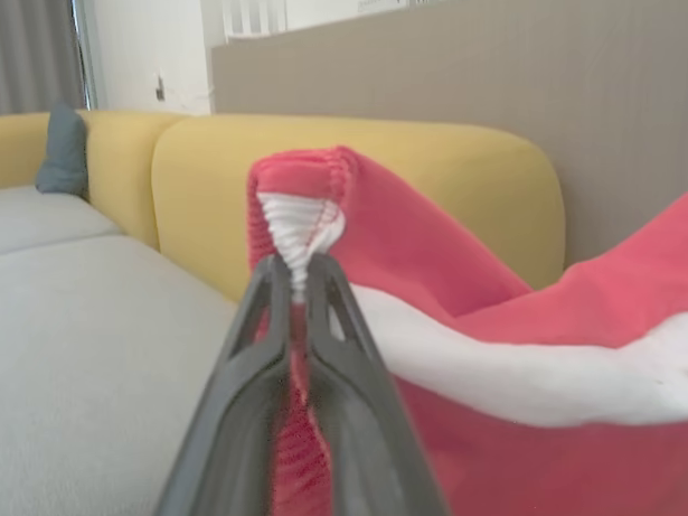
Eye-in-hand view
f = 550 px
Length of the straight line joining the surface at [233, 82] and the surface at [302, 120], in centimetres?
74.1 centimeters.
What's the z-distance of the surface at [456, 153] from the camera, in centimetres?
73.5 centimeters.
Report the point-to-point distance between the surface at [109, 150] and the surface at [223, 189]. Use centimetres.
94.2 centimeters.
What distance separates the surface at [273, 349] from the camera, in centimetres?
7.9 centimeters.
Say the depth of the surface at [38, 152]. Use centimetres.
239.3 centimeters.
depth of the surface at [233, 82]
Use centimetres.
171.9 centimeters.
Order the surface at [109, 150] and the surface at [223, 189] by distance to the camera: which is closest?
The surface at [223, 189].
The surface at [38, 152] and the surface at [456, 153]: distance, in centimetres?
230.7 centimeters.
